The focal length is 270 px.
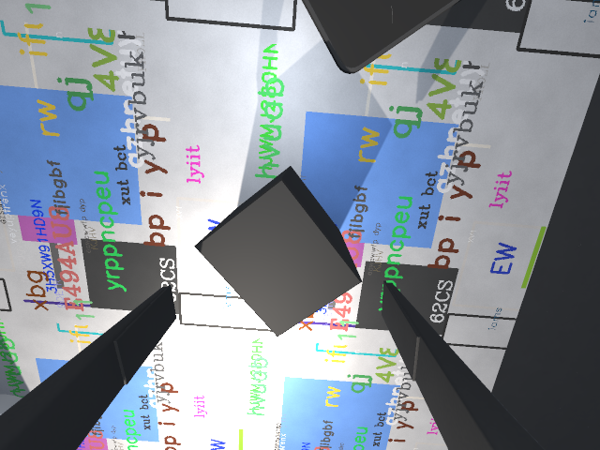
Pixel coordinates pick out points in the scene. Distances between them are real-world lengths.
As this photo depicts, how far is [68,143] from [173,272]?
11.9 cm

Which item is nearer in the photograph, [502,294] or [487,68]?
[487,68]

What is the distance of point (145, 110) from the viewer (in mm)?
191

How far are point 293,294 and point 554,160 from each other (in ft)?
0.695

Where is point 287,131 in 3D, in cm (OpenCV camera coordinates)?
(-0.9, -6.6, 19.3)

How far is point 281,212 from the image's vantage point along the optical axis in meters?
0.122

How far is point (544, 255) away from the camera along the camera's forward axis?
104.4cm

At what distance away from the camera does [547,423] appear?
4.157 ft

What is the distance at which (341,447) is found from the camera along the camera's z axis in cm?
27.4

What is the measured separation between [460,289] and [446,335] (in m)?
0.045

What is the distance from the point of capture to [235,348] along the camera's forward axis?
24.3 centimetres

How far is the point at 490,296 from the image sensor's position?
0.227 m

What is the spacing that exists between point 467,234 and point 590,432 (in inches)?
74.30

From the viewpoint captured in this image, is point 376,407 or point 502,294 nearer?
point 502,294

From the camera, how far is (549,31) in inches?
6.89

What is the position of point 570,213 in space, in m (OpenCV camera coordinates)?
(0.985, -0.043, 0.999)

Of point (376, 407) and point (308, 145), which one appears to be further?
point (376, 407)

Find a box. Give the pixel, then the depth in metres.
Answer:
(281, 253), 0.127 metres
